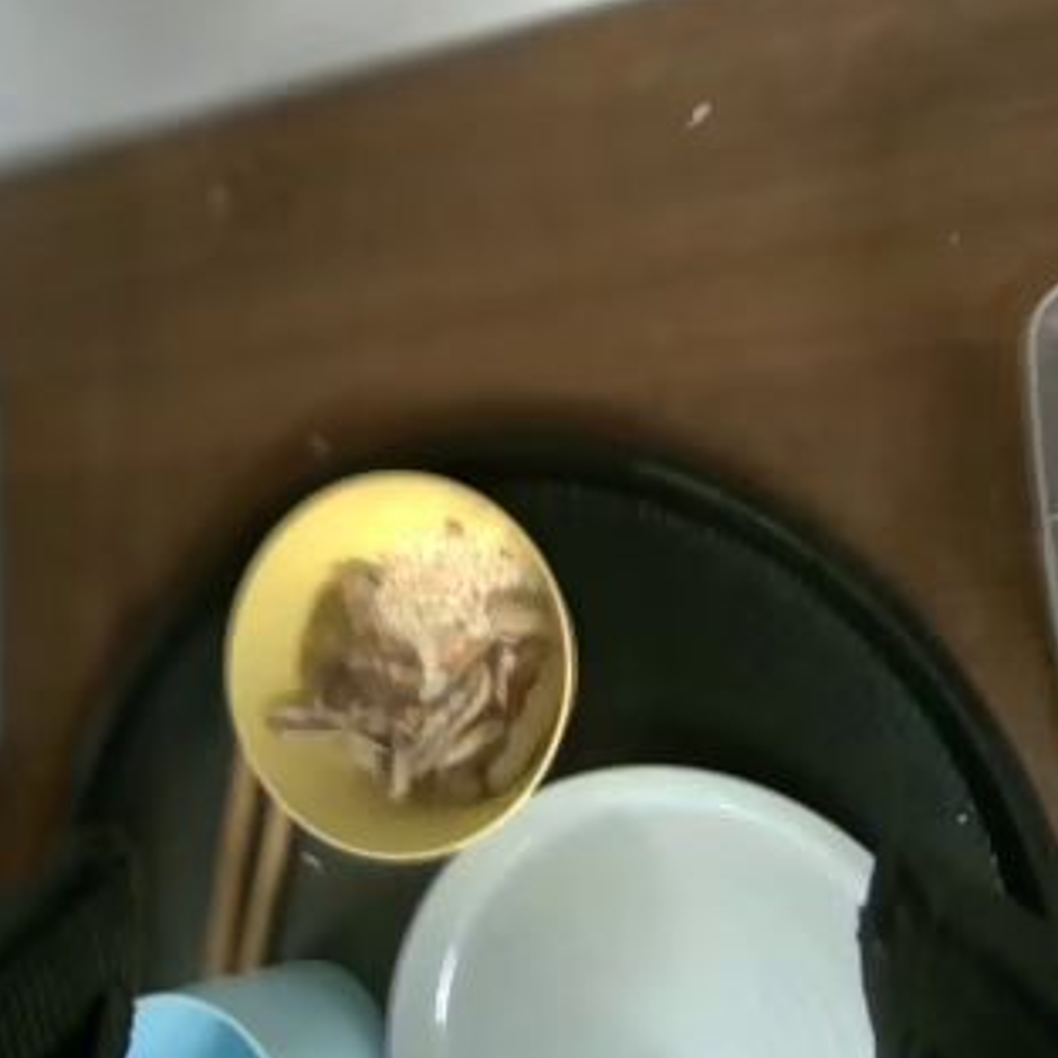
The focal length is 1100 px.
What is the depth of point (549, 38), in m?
0.419
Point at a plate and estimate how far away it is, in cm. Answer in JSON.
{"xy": [627, 961], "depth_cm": 35.4}
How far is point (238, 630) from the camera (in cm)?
37.3
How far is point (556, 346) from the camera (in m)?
0.400
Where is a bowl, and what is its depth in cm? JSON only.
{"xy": [393, 505], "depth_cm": 37.1}
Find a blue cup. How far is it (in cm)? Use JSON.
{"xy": [258, 1032], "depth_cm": 31.0}
